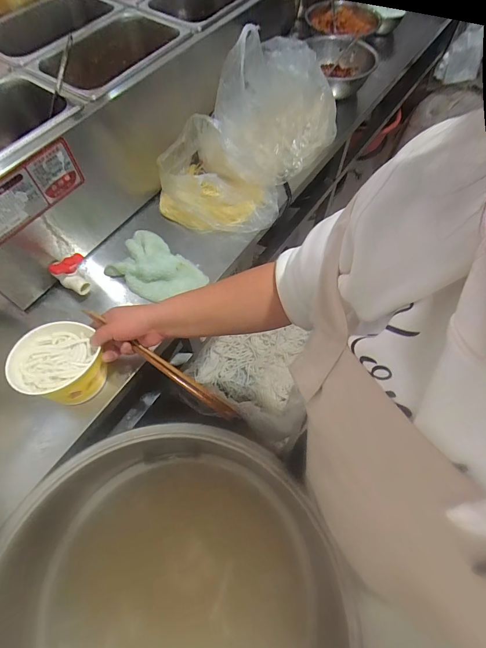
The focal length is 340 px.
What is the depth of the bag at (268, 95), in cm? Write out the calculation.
Edge pixels: (275, 37), (275, 186)
True size ≈ 29.0 cm
Size in pixels = 186 − 37 = 149 px
Distance = focal length × true size / size in pixels = 340 × 29.0 / 149 = 66.2 cm
